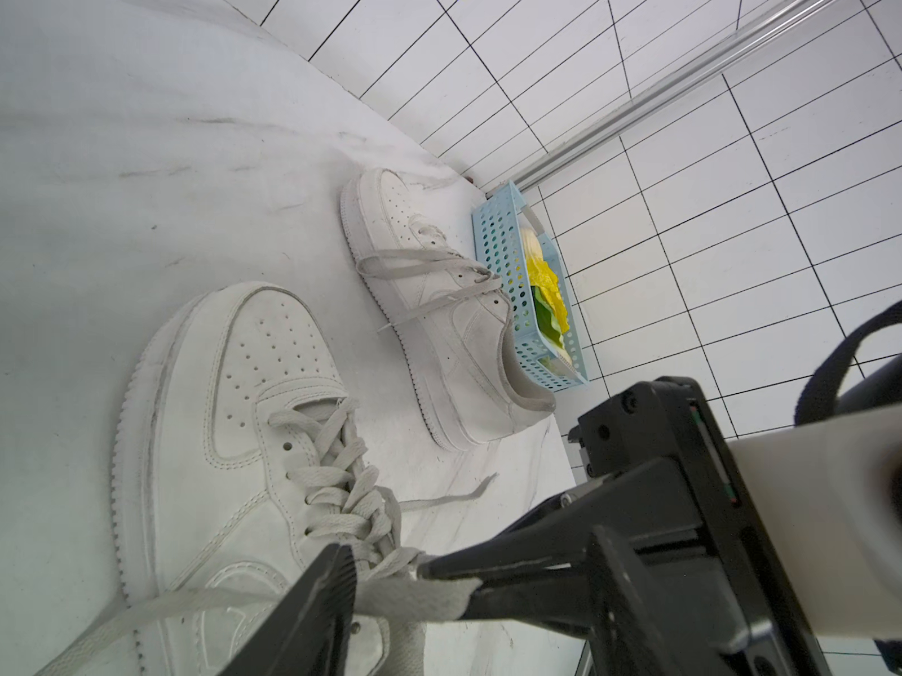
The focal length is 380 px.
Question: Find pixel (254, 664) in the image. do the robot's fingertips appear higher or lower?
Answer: higher

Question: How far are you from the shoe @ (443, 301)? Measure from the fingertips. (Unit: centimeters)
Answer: 24.4

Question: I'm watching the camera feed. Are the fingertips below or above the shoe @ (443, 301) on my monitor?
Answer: below

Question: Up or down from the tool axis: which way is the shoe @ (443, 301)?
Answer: down

